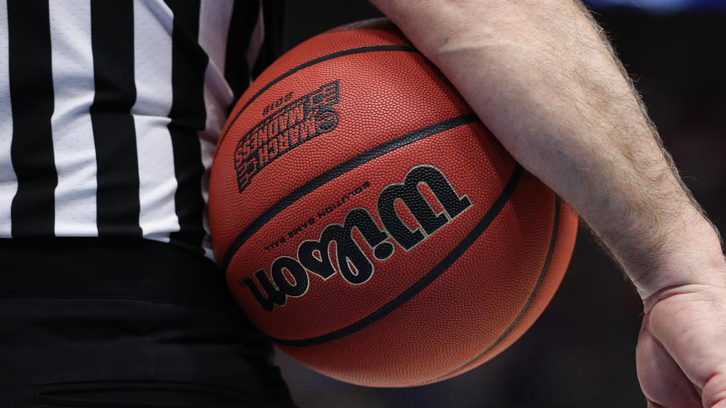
**How long would a straight line from the basketball at (x=379, y=214) to the pants pocket at (x=141, y=395) be, in m? Roughly is fine. Format: JSON**
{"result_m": 0.19}

**From the camera, how far is the pants pocket at (x=141, y=395), in m? Roughly is fine. Format: JSON**
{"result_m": 0.67}

**Where along the depth axis is the basketball at (x=379, y=214), counting from the camera, in m? Roughly is fine. Format: JSON**
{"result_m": 0.69}

